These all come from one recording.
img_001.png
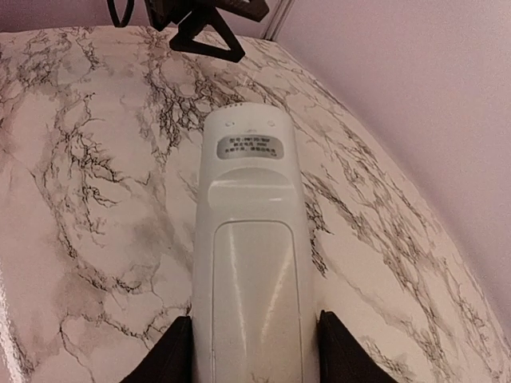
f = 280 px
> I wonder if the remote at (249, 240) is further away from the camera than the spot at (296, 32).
Nope.
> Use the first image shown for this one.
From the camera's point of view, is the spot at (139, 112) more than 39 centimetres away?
Nope.
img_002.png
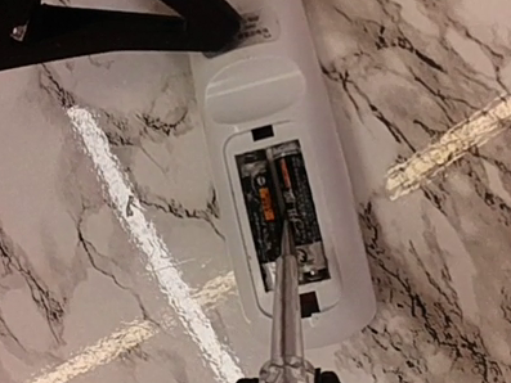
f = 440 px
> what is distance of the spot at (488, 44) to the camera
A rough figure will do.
14 centimetres.
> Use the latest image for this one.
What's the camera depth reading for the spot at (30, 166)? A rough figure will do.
19 centimetres.
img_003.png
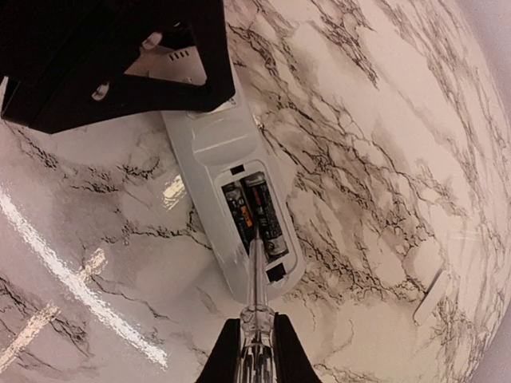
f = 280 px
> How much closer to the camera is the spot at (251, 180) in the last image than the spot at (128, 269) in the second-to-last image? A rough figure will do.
4 centimetres.
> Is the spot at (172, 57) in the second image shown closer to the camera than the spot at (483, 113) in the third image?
Yep.
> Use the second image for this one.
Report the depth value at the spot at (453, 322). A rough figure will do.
15 centimetres.
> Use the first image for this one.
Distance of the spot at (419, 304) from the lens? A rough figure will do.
28 centimetres.
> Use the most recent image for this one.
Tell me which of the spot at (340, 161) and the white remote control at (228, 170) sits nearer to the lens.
The white remote control at (228, 170).
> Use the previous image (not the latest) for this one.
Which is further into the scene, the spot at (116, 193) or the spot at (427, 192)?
The spot at (116, 193).
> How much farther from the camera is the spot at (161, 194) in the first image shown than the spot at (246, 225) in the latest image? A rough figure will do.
11 centimetres.
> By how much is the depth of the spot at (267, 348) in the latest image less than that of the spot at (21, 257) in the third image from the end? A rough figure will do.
7 centimetres.
